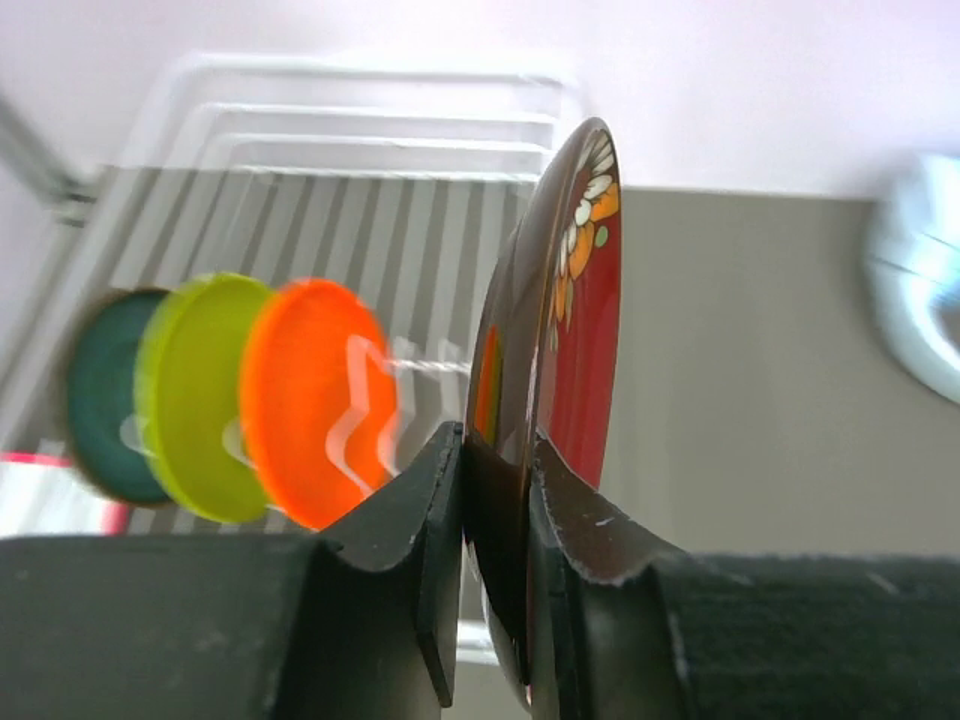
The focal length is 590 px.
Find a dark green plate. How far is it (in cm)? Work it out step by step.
Location: (101, 353)
Edge pixels: (113, 295), (115, 499)
Span in the image = √((115 − 113)² + (499 − 295)²) = 204 px
Actual span ≈ 12.1 cm
Distance = focal length × actual span ÷ span in the image = 590 × 12.1 ÷ 204 = 35.0 cm
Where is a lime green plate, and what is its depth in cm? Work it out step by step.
Location: (195, 341)
Edge pixels: (198, 513), (205, 277)
Span in the image = √((205 − 198)² + (513 − 277)²) = 236 px
Actual span ≈ 13.3 cm
Distance = focal length × actual span ÷ span in the image = 590 × 13.3 ÷ 236 = 33.2 cm
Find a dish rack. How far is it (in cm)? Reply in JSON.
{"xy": [375, 179], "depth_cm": 53.8}
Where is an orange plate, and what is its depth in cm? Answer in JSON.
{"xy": [318, 446], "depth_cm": 33.7}
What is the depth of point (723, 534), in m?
0.390
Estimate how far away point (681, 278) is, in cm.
48.6
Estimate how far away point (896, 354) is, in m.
0.441
